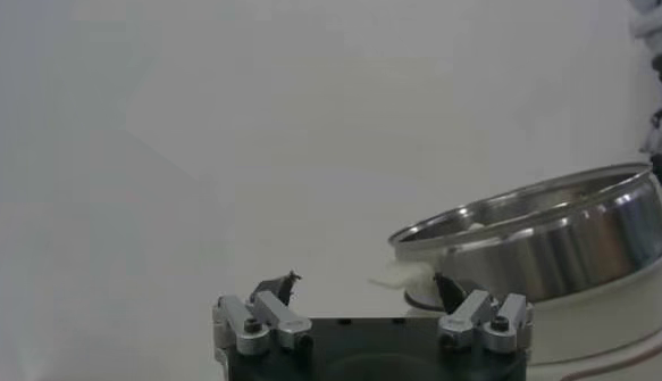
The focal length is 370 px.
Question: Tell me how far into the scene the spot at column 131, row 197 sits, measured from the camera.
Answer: 67.8 cm

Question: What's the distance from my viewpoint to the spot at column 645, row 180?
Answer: 31.0 cm

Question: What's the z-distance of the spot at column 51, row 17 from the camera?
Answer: 66.1 cm

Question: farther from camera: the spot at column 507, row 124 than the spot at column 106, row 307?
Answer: yep

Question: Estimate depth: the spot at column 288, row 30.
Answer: 73.3 cm

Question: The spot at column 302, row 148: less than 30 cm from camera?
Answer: nope

